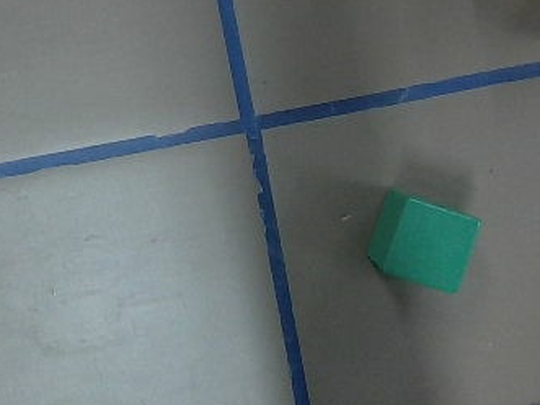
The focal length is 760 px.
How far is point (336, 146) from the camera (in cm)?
50.6
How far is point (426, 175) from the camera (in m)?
0.51
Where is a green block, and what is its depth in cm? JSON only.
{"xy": [424, 240], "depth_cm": 46.1}
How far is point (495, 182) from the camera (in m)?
0.51
